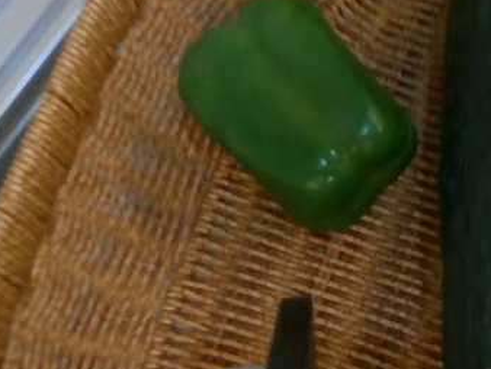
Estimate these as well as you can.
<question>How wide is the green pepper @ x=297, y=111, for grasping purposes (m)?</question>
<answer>0.057 meters</answer>
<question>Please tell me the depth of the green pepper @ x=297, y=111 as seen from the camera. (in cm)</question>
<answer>30.7 centimeters</answer>
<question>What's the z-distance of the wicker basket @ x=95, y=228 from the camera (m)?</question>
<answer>0.343 meters</answer>
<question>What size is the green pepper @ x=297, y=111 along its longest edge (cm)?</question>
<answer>8.6 centimeters</answer>
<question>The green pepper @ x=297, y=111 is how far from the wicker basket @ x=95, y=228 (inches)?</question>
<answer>3.9 inches</answer>
